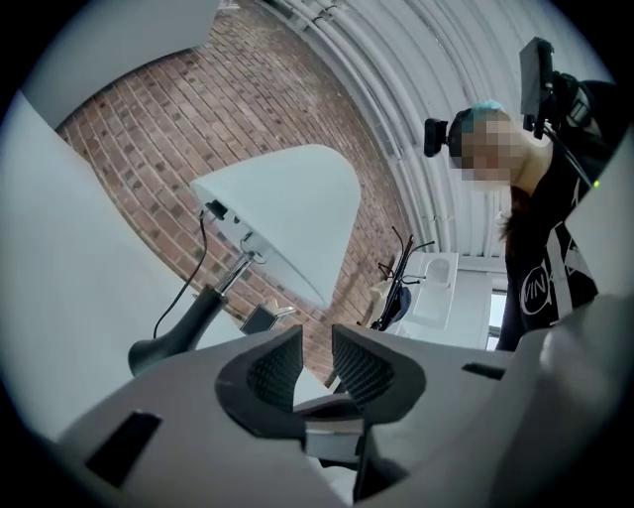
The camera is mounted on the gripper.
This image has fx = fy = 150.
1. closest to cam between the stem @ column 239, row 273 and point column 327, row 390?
stem @ column 239, row 273
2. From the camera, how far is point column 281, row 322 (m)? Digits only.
0.714
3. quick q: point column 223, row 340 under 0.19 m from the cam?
no
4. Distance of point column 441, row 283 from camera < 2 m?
yes
